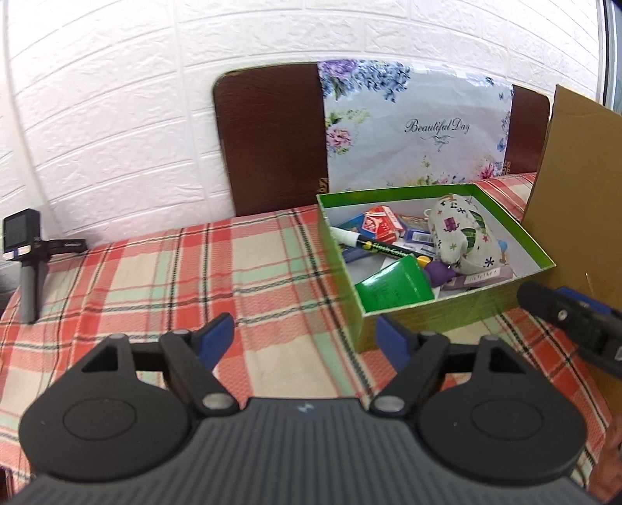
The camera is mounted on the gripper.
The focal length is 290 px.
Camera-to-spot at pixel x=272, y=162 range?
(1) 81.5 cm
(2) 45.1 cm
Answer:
(2) 45.1 cm
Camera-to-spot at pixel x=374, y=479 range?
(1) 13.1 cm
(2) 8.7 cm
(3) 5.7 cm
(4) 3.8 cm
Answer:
(4) 3.8 cm
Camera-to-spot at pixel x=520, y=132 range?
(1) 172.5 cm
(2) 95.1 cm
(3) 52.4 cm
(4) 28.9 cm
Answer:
(3) 52.4 cm
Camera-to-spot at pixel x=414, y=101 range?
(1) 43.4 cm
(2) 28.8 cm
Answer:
(1) 43.4 cm
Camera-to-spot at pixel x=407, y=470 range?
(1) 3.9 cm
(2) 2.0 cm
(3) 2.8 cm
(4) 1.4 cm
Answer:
(1) 3.9 cm
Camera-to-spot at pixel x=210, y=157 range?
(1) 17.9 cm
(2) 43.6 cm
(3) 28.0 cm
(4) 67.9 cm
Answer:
(2) 43.6 cm
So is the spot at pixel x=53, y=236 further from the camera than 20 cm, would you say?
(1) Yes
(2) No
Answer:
(1) Yes
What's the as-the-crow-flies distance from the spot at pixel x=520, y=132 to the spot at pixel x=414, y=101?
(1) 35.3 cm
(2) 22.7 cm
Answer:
(1) 35.3 cm
